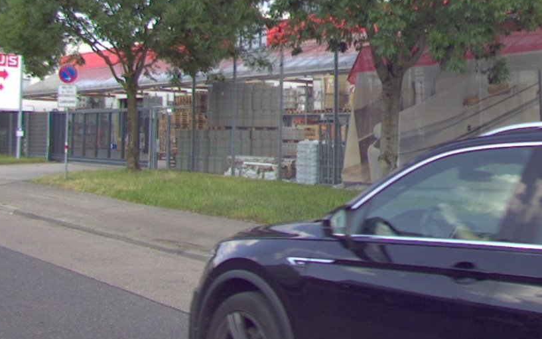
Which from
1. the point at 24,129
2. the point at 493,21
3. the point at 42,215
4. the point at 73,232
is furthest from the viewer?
the point at 24,129

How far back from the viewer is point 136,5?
1925 centimetres

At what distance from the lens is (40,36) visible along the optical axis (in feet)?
65.5

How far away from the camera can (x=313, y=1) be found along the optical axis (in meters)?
11.4

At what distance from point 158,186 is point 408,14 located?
981 cm

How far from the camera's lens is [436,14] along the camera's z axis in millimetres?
10507

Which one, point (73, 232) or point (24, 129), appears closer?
point (73, 232)

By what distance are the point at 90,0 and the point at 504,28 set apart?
1254 cm

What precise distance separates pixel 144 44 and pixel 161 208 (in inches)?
245

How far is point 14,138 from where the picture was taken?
3887 centimetres

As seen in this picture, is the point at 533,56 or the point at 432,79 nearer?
the point at 533,56

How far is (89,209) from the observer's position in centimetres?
1509

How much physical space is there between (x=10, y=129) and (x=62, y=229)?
29.4 metres

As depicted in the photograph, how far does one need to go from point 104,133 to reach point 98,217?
58.1 ft

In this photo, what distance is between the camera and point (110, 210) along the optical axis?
48.6 feet

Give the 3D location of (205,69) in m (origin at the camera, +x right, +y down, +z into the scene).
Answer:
(-1.88, -2.94, 20.48)

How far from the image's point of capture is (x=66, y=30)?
63.0ft

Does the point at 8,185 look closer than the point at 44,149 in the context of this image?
Yes

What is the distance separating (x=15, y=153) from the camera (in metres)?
39.0

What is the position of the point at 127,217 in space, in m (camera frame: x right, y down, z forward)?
(-2.67, 0.88, 13.64)

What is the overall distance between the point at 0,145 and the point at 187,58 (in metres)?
20.1

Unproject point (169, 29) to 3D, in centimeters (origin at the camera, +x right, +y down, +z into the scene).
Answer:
(-271, -379, 1895)

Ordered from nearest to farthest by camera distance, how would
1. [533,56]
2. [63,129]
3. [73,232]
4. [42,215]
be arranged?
[73,232], [533,56], [42,215], [63,129]
